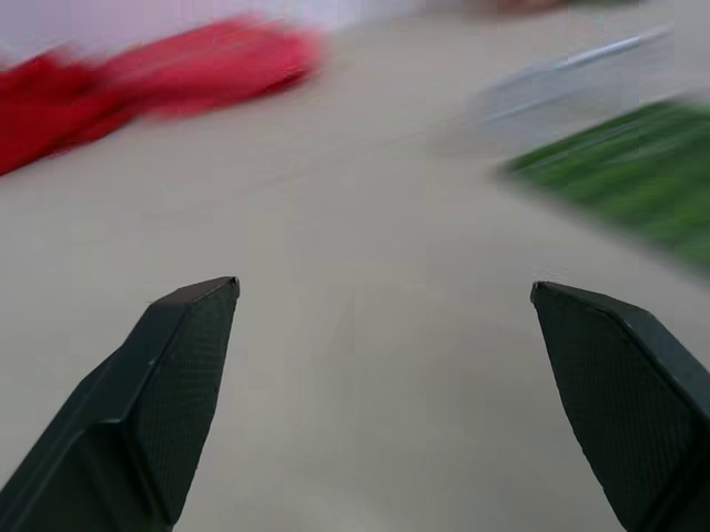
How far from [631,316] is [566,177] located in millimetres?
233

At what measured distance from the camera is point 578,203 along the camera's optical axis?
0.833 feet

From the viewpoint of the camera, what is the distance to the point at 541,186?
0.273 metres

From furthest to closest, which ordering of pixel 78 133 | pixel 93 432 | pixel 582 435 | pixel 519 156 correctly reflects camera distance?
1. pixel 78 133
2. pixel 519 156
3. pixel 582 435
4. pixel 93 432

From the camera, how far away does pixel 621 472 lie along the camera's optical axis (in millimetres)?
69

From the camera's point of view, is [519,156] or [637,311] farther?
[519,156]

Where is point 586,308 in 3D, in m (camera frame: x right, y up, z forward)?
(0.042, -0.007, 0.079)

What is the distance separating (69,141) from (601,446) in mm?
593

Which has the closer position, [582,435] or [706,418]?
[706,418]

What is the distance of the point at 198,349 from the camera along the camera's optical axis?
0.076 meters

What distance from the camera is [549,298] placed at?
0.094 m

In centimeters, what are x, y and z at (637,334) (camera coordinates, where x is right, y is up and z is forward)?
(4.4, -1.0, 6.8)

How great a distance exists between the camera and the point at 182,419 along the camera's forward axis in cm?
7.0

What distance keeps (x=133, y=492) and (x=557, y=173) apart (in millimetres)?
292

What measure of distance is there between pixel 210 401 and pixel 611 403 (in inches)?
2.77

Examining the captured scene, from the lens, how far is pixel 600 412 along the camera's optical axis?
0.075 metres

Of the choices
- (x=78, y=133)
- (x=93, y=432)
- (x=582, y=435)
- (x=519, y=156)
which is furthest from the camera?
(x=78, y=133)

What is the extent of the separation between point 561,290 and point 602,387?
0.022 m

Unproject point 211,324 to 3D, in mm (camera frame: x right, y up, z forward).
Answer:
(-28, -11, 84)

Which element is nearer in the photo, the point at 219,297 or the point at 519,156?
the point at 219,297

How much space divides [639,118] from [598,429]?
34.6 centimetres

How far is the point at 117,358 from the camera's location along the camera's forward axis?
0.064 metres

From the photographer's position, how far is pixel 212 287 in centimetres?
8.7
